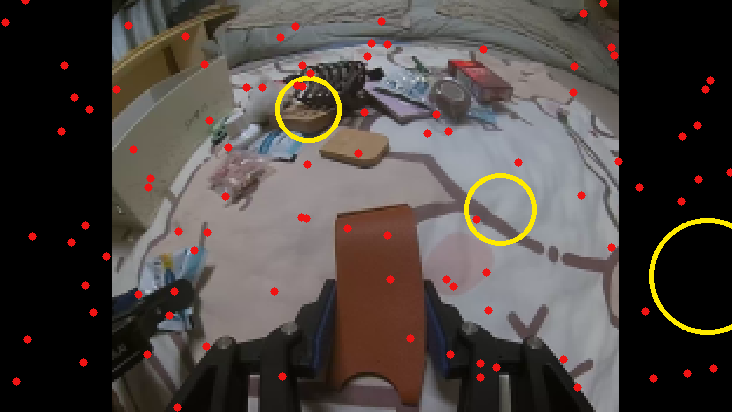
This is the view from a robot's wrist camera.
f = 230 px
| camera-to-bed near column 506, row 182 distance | 16.4 centimeters |
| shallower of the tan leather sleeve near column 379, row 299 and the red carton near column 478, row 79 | the tan leather sleeve |
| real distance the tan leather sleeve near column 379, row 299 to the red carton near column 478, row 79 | 27.6 centimeters |
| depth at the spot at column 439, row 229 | 14.2 centimeters |
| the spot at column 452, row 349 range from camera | 6.3 centimeters |
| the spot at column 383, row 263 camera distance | 10.7 centimeters |
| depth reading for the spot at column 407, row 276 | 10.2 centimeters |
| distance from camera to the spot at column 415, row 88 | 24.7 centimeters |
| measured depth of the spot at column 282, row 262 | 13.8 centimeters |
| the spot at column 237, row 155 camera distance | 21.4 centimeters |
